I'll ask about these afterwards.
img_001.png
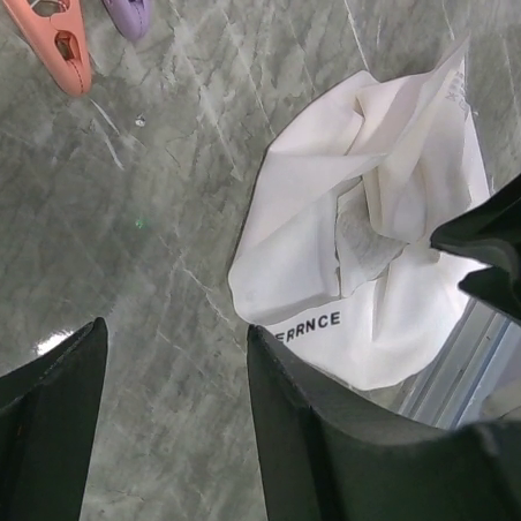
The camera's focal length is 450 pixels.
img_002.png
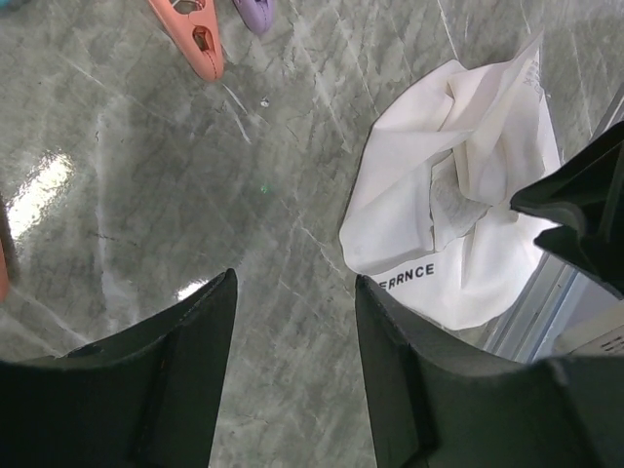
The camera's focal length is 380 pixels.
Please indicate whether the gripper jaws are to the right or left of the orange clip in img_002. right
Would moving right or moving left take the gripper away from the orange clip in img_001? right
